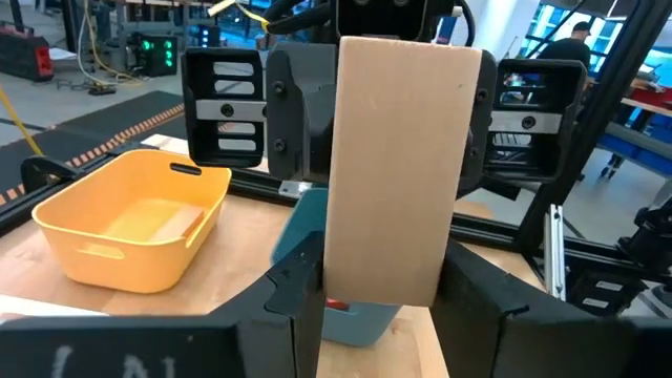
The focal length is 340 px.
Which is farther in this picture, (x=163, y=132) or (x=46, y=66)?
(x=46, y=66)

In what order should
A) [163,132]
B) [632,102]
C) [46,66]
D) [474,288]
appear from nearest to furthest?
[474,288]
[163,132]
[46,66]
[632,102]

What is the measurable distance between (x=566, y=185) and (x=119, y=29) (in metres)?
4.83

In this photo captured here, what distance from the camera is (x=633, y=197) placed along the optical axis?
3679mm

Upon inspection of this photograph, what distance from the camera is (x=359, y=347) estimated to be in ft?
1.18

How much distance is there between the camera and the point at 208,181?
0.49m

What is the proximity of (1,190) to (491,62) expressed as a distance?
2.36m

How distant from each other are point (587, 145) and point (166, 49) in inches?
187.23

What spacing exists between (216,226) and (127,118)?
2951mm

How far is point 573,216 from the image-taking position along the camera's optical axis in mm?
2897

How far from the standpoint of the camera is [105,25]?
154.70 inches

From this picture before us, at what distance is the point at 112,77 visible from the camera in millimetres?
3754

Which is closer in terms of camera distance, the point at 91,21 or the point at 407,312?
the point at 407,312

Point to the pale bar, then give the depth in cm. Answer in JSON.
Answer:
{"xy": [383, 231], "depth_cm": 8.4}

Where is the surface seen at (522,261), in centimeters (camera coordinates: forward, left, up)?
(58.0, -31.5, -11.9)

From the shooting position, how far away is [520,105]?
0.526ft

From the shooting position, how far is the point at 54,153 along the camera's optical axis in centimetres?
211.4

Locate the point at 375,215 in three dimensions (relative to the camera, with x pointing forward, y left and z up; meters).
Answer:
(0.083, -0.009, -0.006)
